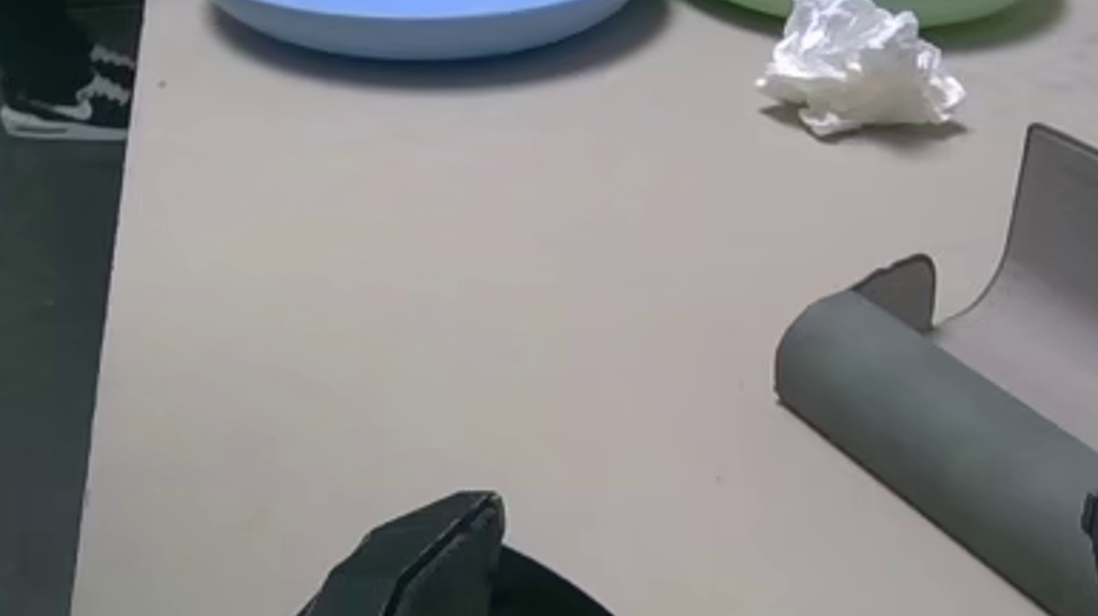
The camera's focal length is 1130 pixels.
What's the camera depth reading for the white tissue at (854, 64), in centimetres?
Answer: 38.1 centimetres.
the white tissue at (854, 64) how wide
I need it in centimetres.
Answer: 4.1 centimetres.
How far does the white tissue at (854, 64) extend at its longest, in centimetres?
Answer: 6.4 centimetres.
